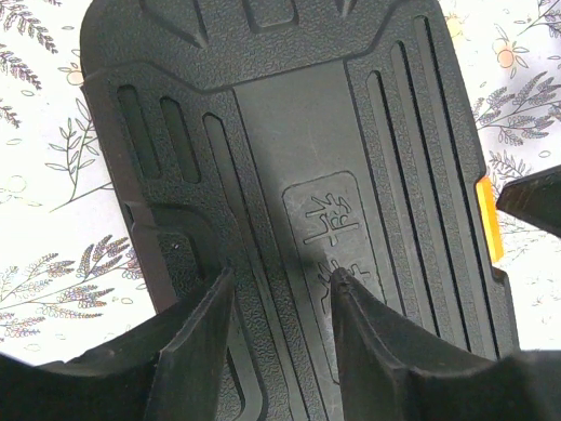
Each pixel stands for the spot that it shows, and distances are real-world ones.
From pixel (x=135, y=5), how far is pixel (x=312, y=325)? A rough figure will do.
5 in
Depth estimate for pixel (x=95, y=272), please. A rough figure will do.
8 in
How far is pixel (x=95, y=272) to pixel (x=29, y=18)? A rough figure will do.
5 in
